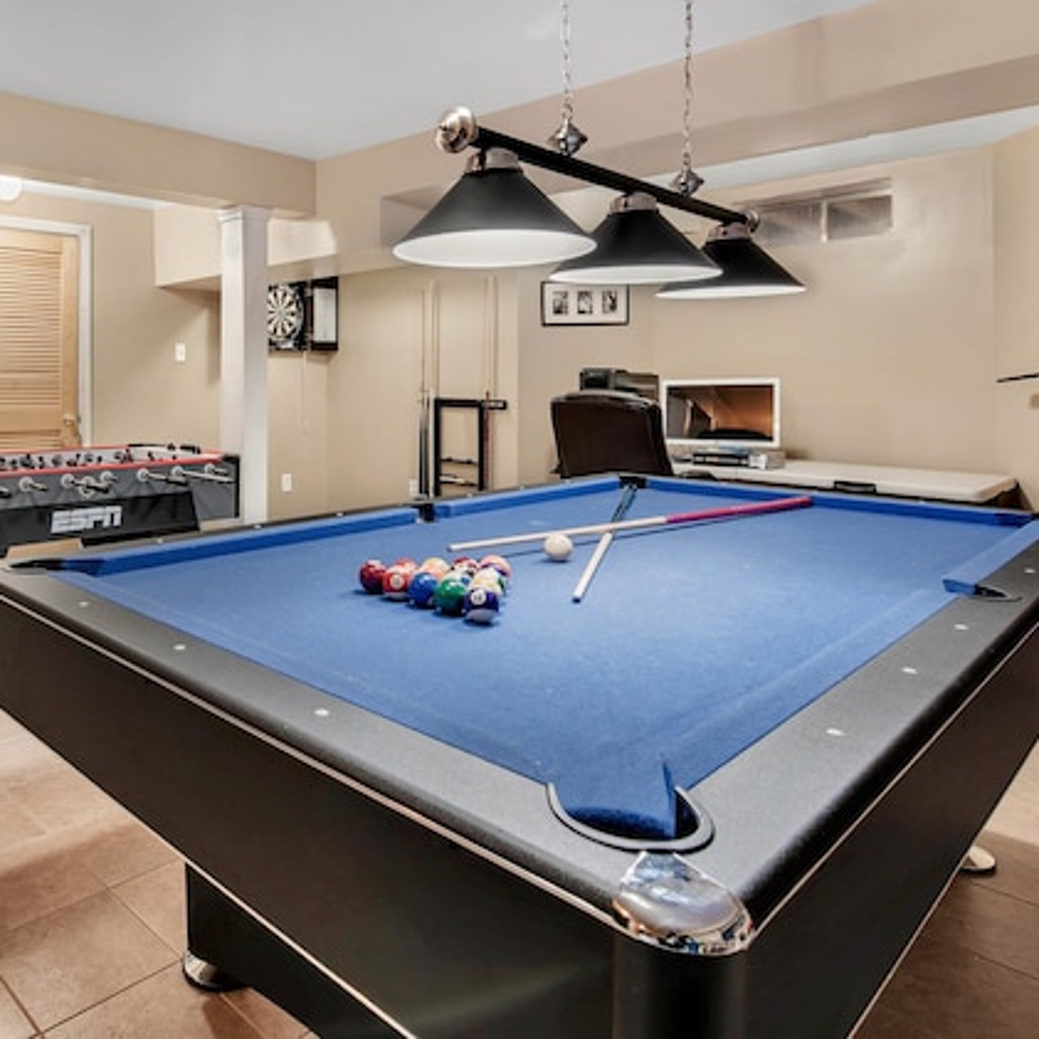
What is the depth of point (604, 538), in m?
1.822
